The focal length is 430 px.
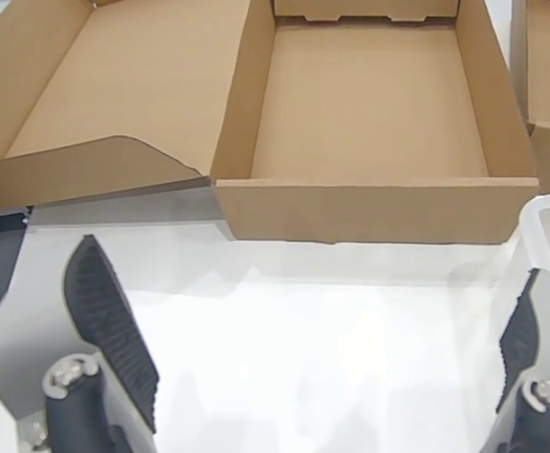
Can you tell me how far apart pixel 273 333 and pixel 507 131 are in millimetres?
229

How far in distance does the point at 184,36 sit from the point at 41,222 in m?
0.21

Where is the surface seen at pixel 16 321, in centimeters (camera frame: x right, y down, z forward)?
(-5.3, 1.9, 8.7)

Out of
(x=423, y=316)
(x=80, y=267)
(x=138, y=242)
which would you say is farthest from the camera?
(x=138, y=242)

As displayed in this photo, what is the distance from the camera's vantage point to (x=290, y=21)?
1.630 ft

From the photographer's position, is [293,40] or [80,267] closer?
[80,267]

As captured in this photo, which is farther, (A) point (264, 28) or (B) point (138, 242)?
(A) point (264, 28)

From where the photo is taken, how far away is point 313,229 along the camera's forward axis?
1.036 ft

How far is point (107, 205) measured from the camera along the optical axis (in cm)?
36.9

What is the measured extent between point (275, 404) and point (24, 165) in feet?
0.74

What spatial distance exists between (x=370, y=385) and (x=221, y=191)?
15.9cm

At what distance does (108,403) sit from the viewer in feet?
0.27

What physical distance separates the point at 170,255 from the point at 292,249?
0.310 ft

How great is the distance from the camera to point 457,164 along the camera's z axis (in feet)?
1.18

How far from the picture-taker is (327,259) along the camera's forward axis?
0.32 m

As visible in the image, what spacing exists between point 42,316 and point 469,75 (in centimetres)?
42.7

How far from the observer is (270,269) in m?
0.32

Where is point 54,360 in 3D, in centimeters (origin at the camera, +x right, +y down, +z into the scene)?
(-4.5, 2.7, 8.6)

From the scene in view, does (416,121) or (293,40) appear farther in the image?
(293,40)

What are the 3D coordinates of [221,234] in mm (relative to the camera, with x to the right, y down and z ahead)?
(-42, 7, 344)

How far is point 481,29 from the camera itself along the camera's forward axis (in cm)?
38.4

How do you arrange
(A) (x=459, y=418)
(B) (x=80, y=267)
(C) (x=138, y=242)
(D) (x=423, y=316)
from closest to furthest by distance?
1. (B) (x=80, y=267)
2. (A) (x=459, y=418)
3. (D) (x=423, y=316)
4. (C) (x=138, y=242)

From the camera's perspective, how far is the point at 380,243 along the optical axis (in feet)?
1.07
